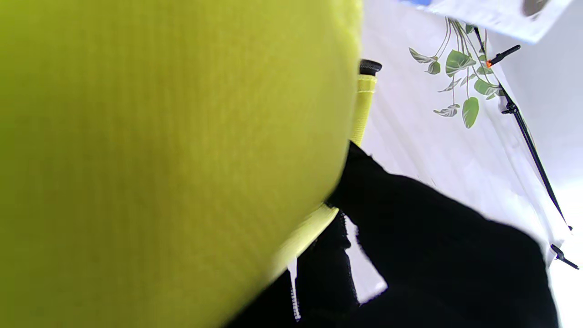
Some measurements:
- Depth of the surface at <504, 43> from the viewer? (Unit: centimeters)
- 78.4cm.
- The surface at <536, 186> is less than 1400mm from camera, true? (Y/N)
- Y.
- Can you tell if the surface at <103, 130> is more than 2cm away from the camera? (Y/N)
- Y.
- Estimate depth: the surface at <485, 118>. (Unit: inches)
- 31.8in.
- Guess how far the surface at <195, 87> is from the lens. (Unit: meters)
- 0.062m.
